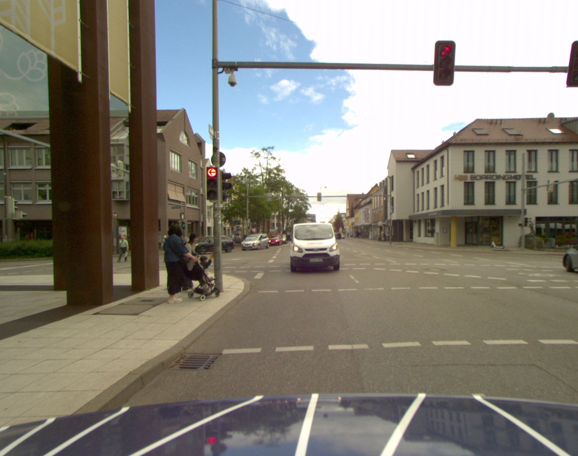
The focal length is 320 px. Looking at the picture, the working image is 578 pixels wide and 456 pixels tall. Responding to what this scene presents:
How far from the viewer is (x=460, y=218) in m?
33.7

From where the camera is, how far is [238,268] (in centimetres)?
1551

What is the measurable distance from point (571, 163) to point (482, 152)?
9.41 meters

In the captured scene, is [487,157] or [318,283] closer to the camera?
[318,283]

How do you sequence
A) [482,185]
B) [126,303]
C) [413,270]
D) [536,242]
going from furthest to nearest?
[482,185] > [536,242] > [413,270] > [126,303]

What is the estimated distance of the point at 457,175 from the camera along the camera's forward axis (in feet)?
100

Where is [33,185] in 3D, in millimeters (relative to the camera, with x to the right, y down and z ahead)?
(-25438, -4228, 34382)

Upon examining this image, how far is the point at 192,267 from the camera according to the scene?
7.00 m

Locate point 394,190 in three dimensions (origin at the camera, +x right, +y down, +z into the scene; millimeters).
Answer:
(15688, -5432, 45218)

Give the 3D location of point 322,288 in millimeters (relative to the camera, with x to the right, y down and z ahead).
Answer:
(1082, 1833, 9424)

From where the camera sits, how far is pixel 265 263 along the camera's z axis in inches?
684

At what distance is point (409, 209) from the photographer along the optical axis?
43355 mm

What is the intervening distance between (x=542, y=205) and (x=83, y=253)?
3759cm

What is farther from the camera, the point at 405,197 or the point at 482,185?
the point at 405,197

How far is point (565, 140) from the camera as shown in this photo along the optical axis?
96.0ft

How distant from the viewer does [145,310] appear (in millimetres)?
6760

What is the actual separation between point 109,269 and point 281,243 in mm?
36865

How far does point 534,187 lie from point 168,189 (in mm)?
34112

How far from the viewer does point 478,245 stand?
99.3 feet

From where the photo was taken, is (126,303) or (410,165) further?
(410,165)

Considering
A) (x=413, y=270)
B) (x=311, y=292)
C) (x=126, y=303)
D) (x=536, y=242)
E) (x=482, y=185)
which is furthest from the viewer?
(x=482, y=185)

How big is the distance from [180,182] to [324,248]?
2763 centimetres

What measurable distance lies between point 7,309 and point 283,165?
54354 mm
